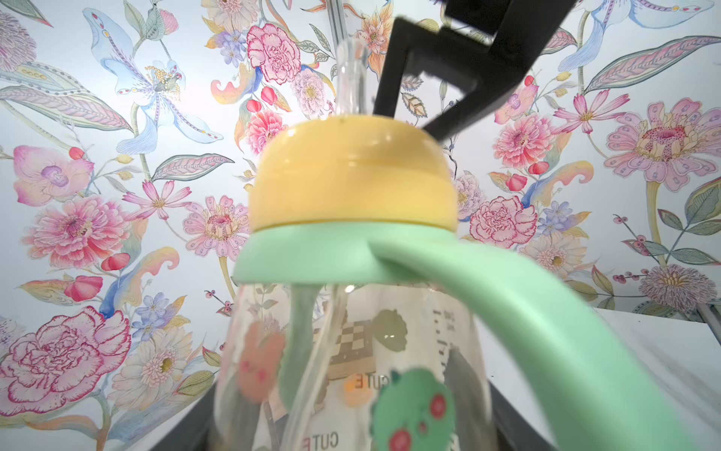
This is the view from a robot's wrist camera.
Estimate depth: point (623, 114).
(A) 473 mm
(B) 264 mm
A
Answer this for the image: point (264, 27) closer to the camera than point (107, 301)?
(A) Yes
(B) No
B
What's the as-the-crow-flies distance from point (623, 114) to point (107, 301)?
(A) 990 mm
(B) 1414 mm
(C) 693 mm
(D) 2020 mm
A
Can you estimate how far point (237, 226) is from point (553, 122)?
(A) 744 mm
(B) 219 mm
(C) 329 mm
(D) 495 mm
A
